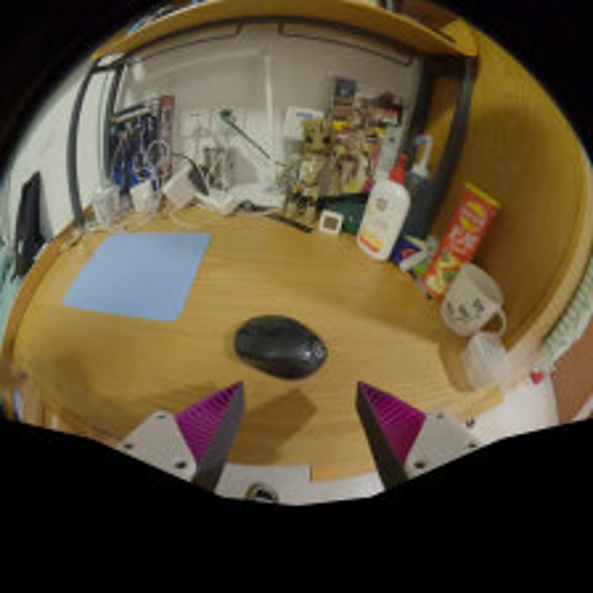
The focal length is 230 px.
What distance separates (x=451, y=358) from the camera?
10.84 inches

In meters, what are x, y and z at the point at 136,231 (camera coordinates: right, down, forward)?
(-0.346, -0.138, 0.395)

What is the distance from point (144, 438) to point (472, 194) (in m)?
0.43

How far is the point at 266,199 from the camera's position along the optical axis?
0.51 meters

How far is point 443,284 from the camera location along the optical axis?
1.137ft

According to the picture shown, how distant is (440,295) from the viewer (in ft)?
1.18

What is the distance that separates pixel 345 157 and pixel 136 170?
0.56 metres

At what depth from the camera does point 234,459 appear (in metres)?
0.17

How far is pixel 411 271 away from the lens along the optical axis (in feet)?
1.31

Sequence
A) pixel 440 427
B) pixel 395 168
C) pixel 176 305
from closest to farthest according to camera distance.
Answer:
pixel 440 427, pixel 176 305, pixel 395 168

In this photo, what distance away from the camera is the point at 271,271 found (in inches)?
13.86

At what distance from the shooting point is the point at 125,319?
247mm

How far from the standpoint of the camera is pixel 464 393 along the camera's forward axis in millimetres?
234

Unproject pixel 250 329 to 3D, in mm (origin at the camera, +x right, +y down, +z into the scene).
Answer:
(-49, 35, 239)

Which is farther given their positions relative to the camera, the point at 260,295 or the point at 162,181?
the point at 162,181

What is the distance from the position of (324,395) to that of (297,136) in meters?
0.54

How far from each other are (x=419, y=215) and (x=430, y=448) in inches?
20.56

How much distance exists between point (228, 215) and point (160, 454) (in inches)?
18.79

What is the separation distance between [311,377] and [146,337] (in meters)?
0.20

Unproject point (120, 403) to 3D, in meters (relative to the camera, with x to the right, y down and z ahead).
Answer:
(-0.189, 0.116, 0.170)

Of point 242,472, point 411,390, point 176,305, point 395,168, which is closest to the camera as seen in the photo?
point 242,472

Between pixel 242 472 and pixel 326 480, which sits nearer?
pixel 326 480

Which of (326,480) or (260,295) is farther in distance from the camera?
(260,295)
